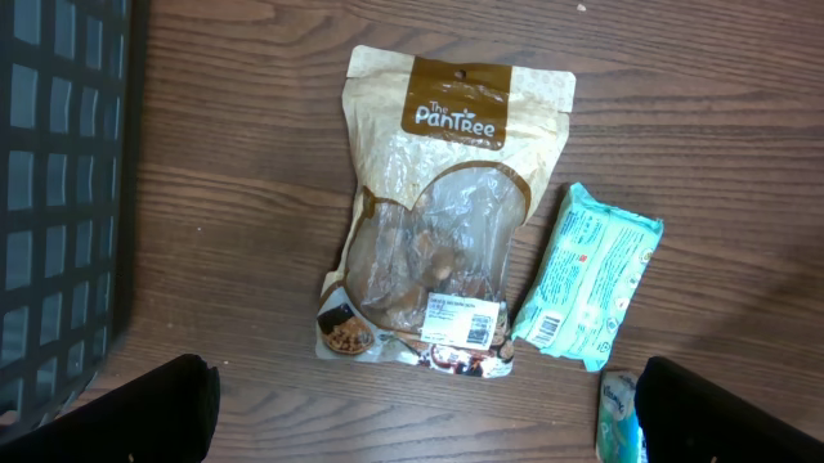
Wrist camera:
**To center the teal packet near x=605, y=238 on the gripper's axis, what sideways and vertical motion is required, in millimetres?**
To center the teal packet near x=605, y=238 on the tool axis, the gripper moves 134 mm to the right and 60 mm down.

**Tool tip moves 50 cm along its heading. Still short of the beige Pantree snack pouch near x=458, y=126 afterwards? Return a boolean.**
False

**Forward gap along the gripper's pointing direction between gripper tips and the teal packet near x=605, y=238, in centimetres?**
The approach-axis offset between the TCP and the teal packet near x=605, y=238 is 19.0 cm.

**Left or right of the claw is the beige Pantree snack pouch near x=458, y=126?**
To center on the beige Pantree snack pouch near x=458, y=126, the arm must translate right.

